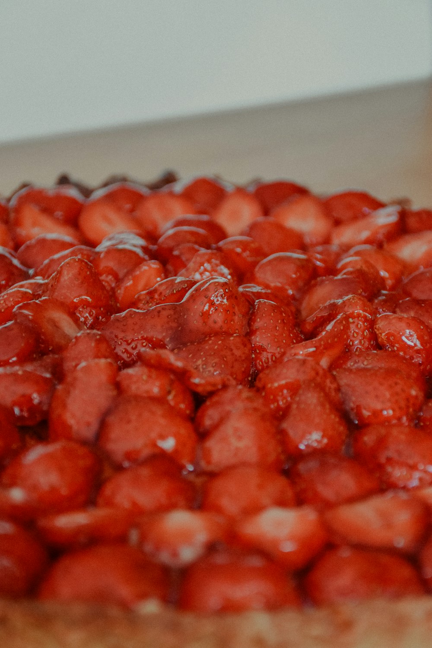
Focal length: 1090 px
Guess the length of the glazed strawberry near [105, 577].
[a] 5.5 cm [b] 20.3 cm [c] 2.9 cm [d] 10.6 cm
c
